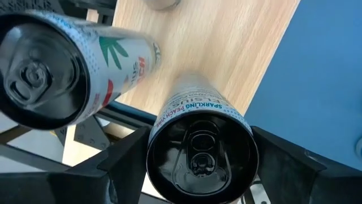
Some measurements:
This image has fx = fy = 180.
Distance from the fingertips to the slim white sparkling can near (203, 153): 23 mm.
